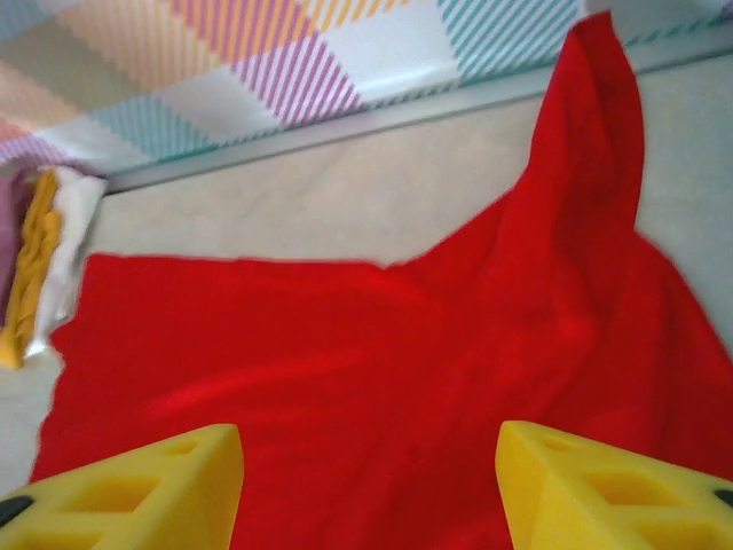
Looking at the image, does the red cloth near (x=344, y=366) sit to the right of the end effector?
no
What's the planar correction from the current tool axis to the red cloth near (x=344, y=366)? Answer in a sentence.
Move the gripper 1.5 centimetres left and 13.4 centimetres down.
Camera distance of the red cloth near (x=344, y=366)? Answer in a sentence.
It's roughly 33.3 centimetres from the lens.
